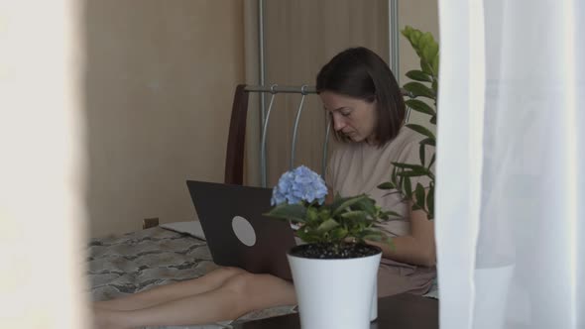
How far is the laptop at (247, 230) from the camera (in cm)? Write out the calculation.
Edge pixels: (186, 181), (290, 279)
Physical size ≈ 31.9 cm
Apparent size = sqrt((290 - 186)^2 + (279 - 181)^2) = 143 px
Focal length ≈ 810 px
Depth = focal length * physical size / apparent size = 810 * 31.9 / 143 = 180.7 cm
